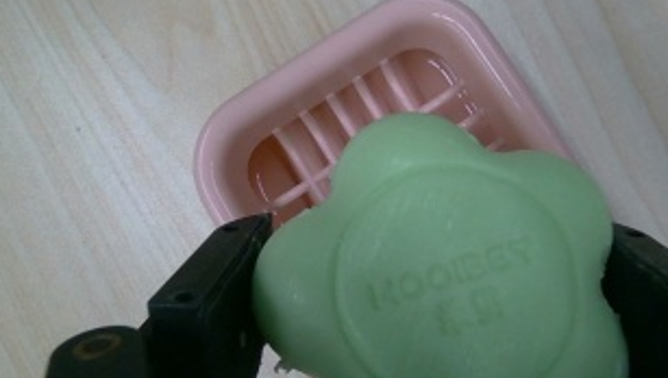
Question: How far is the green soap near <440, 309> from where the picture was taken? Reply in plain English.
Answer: Measured from the camera, the green soap near <440, 309> is 67 millimeters away.

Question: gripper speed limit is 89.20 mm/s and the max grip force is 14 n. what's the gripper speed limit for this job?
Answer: the gripper speed limit is 89.20 mm/s.

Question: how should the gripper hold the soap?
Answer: grip it firmly but gently by its sides, since it could be slippery or get dented.

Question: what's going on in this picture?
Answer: a black gripper is holding a green flower-shaped bar of soap over a pink soap dish on a light wood-look surface.

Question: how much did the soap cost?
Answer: can't tell from the photo

